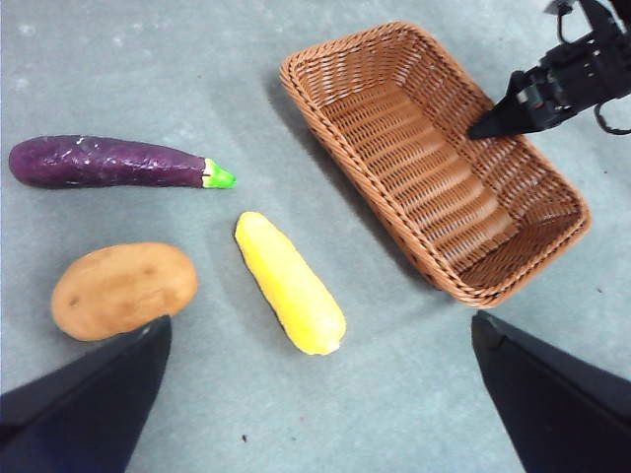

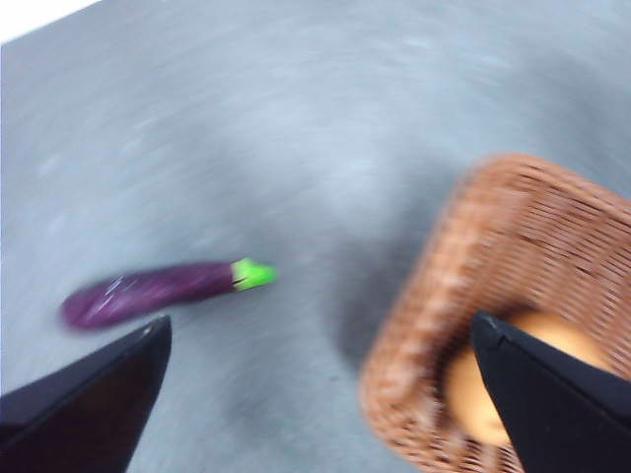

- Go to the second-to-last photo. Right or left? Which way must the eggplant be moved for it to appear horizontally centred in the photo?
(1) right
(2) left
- (1)
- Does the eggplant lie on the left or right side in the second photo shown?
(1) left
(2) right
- (1)
